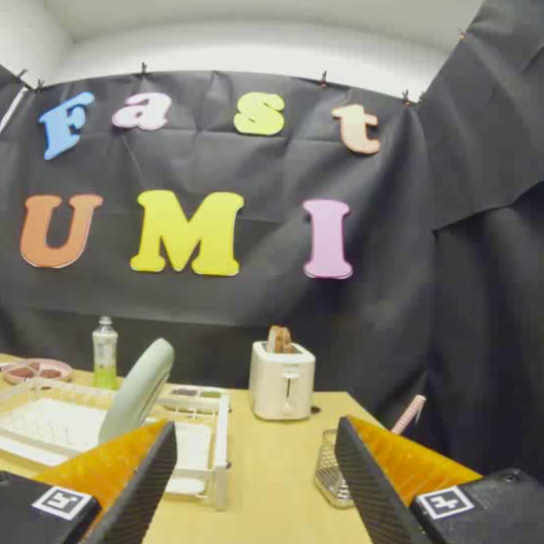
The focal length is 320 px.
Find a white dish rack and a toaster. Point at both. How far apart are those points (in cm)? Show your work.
White dish rack: pixel (11, 420), depth ≈ 39.1 cm
Toaster: pixel (282, 381), depth ≈ 65.4 cm
Difference across the image ≈ 48.4 cm
Depth difference = 65.4 − 39.1 = 26.3 cm
Total distance = √(difference across the image² + depth difference²) = √(48.4² + 26.3²) = 55.1 cm
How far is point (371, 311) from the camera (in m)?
1.045
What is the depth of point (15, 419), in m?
0.400
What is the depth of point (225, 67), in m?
1.046
